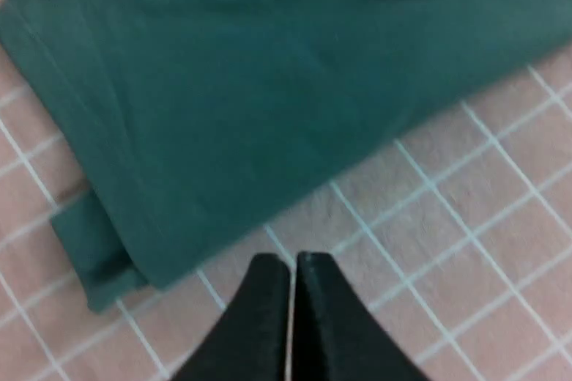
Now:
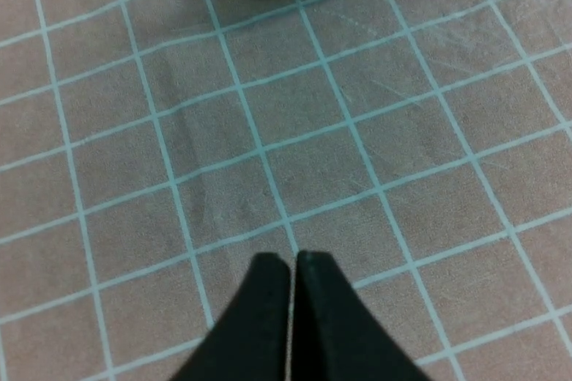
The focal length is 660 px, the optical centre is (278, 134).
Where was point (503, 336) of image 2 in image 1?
out of view
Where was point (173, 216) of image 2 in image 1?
out of view
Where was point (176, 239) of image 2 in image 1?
out of view
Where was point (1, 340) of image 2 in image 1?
out of view
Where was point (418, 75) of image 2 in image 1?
hidden
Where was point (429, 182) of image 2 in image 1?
out of view
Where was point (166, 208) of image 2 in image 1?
out of view
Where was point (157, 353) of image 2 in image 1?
out of view
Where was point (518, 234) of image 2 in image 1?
out of view
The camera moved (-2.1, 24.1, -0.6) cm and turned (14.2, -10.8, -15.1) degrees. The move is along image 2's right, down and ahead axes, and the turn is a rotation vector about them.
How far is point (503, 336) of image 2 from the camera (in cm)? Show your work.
In image 1: out of view, so can't triangulate
Depth ≈ 28.3 cm
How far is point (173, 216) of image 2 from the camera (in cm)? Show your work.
In image 1: out of view, so can't triangulate
Depth ≈ 32.3 cm
